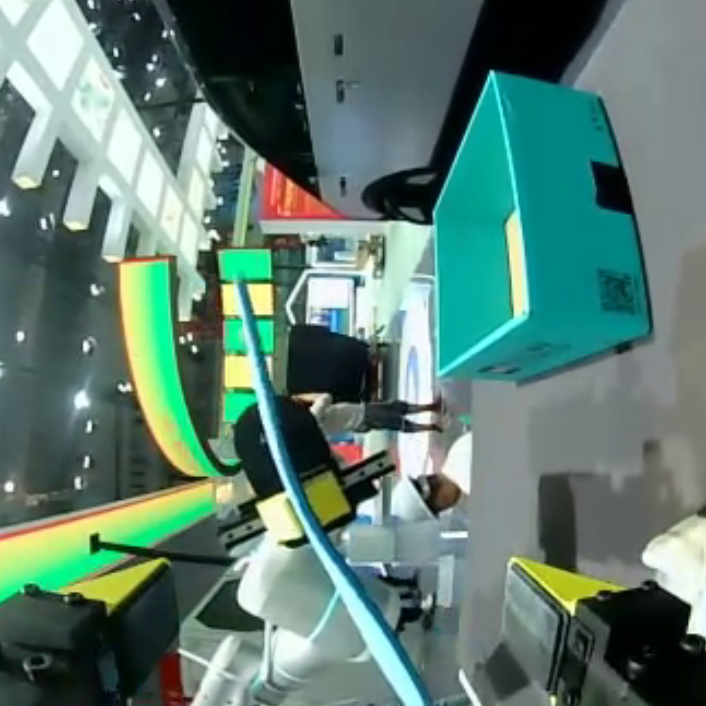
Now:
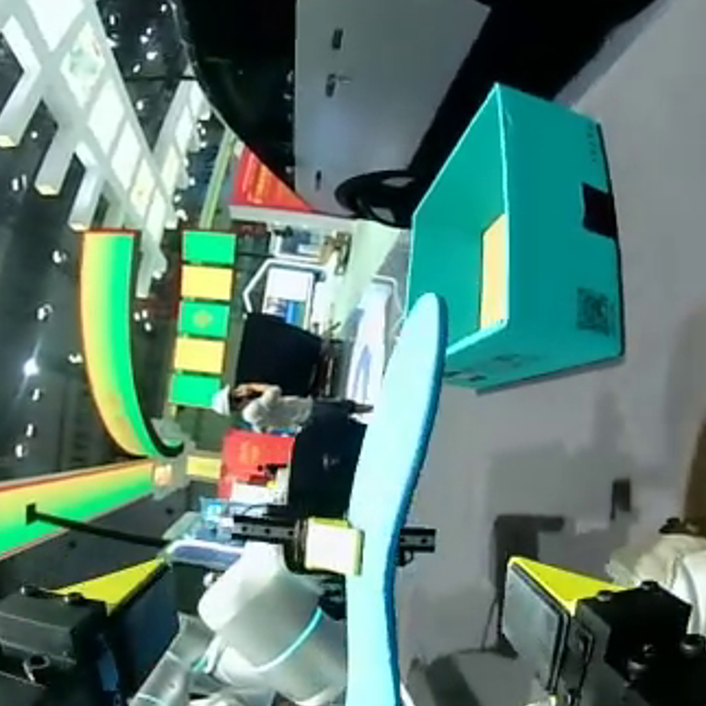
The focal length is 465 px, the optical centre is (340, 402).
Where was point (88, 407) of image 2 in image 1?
[142, 434]
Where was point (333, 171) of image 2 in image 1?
[356, 176]
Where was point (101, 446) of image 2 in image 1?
[159, 471]
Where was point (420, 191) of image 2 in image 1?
[439, 186]
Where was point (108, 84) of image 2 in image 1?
[121, 114]
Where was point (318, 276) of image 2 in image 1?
[357, 281]
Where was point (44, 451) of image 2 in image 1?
[103, 481]
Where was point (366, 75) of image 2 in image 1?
[373, 77]
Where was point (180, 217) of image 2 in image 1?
[212, 238]
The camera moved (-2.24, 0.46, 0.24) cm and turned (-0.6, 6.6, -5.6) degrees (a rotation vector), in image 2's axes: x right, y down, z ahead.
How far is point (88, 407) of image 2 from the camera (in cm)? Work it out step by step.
In image 1: (142, 434)
Lens distortion: too large to triangulate
Estimated depth ≈ 746.7 cm
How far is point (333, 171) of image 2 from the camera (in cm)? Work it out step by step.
In image 1: (356, 176)
Lens distortion: too large to triangulate
Estimated depth ≈ 310.7 cm
